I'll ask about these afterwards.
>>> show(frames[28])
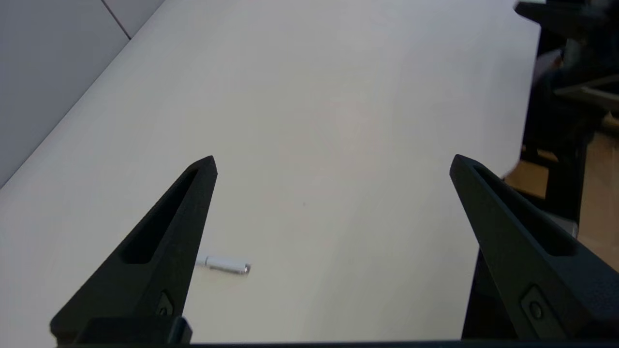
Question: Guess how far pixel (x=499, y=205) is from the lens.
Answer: About 3.6 inches.

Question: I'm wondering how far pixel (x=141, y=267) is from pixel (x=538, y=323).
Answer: About 3.7 inches.

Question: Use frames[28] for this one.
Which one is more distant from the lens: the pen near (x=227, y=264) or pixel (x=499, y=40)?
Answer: Pixel (x=499, y=40).

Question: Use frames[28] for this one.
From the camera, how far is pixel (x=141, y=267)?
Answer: About 2.8 inches.

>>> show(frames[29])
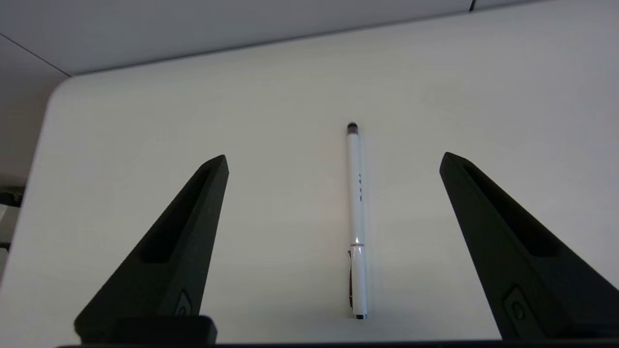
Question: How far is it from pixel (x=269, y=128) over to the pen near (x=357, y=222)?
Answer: About 4.3 inches.

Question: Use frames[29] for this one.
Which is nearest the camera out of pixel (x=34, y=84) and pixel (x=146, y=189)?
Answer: Pixel (x=146, y=189).

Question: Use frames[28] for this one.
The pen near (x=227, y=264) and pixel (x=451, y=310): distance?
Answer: About 9.5 inches.

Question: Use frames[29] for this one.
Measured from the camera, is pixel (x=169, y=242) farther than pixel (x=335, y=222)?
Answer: No.

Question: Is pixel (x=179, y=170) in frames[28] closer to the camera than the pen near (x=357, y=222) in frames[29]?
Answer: No.

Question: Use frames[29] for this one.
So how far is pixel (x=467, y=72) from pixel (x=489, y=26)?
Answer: About 1.8 inches.

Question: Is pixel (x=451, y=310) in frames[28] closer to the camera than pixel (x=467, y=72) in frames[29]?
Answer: No.

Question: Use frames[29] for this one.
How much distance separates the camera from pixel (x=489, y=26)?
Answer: About 9.9 inches.

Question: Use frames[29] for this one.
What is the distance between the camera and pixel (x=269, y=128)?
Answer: About 10.4 inches.

